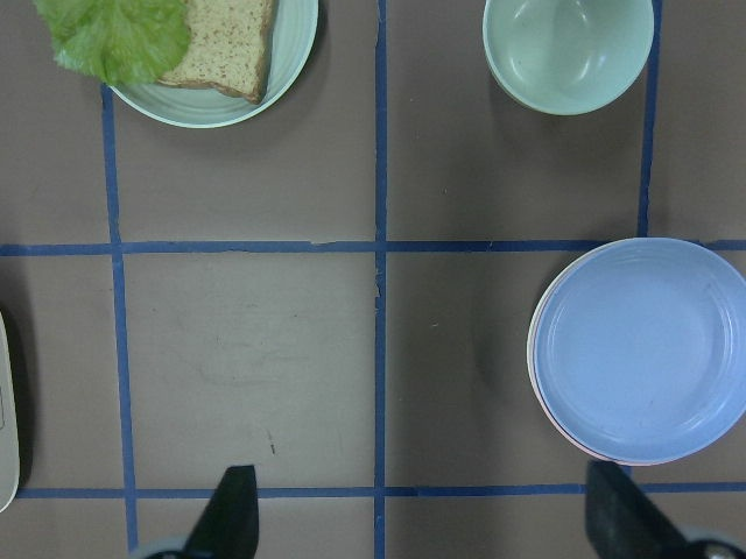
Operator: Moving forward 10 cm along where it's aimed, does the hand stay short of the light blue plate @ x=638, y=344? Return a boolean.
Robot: True
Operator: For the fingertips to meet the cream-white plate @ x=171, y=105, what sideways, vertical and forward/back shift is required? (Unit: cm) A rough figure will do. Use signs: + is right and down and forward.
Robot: -19, -17, 33
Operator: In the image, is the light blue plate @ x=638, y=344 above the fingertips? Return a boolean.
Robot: True
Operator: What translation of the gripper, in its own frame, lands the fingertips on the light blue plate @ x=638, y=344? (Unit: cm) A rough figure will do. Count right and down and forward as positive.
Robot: 23, 4, 34
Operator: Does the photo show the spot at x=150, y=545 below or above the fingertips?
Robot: Below
